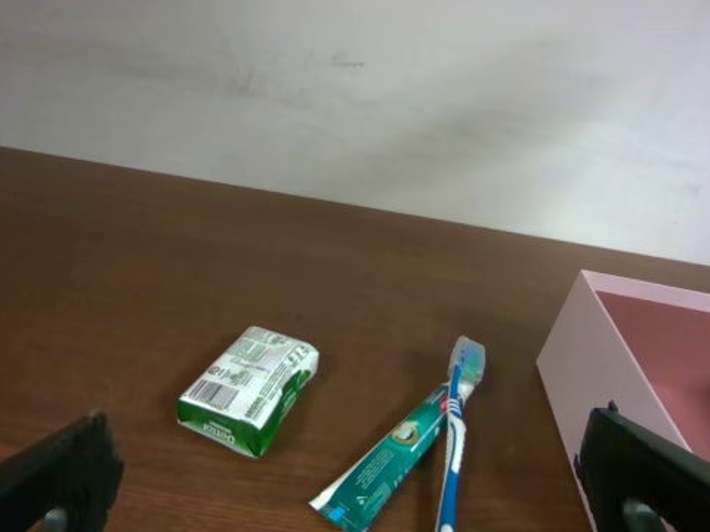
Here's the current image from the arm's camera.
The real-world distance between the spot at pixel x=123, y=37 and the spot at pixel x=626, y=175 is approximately 0.616 meters.
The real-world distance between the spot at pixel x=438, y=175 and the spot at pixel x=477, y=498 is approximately 0.409 meters.
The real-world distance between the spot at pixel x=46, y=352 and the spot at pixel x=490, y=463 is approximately 0.305 meters.
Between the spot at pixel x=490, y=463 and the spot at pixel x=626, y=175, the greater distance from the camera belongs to the spot at pixel x=626, y=175.
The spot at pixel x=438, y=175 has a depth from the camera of 0.603 meters.
